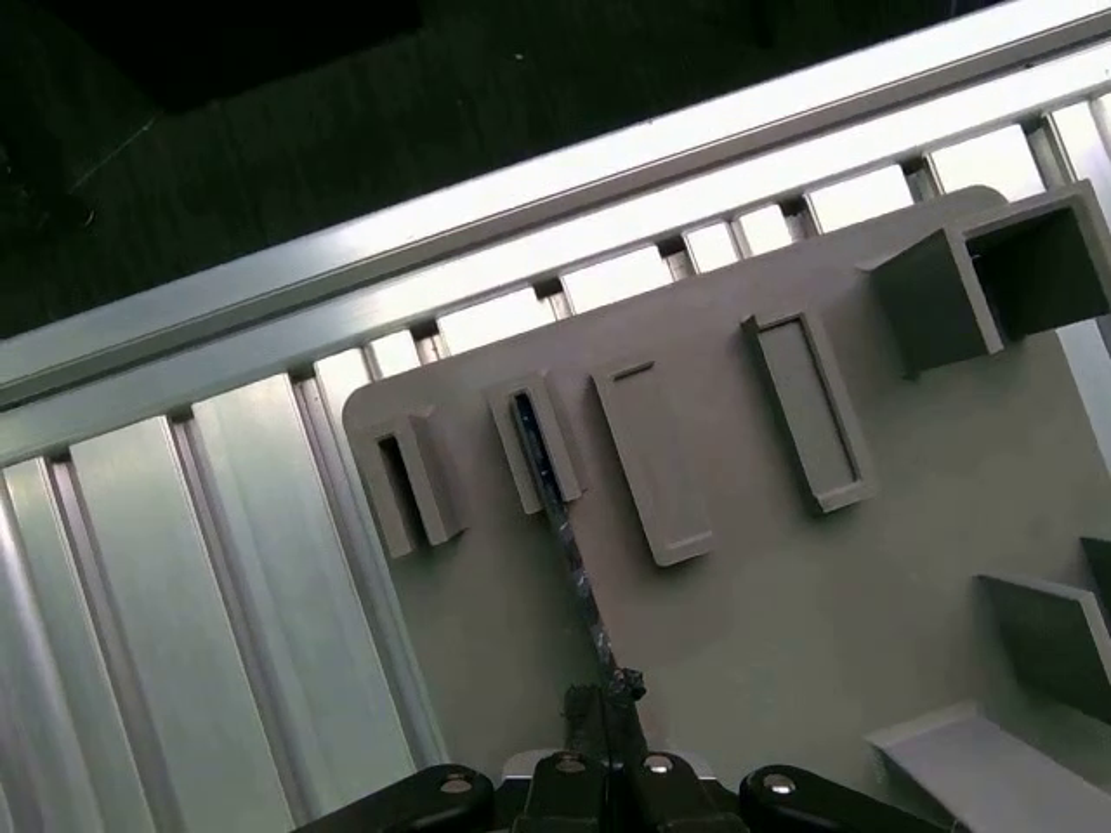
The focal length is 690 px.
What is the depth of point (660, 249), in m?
0.21
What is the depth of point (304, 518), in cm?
20.6
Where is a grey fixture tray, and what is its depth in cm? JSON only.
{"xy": [792, 507], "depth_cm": 19.9}
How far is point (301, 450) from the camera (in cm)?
20.7
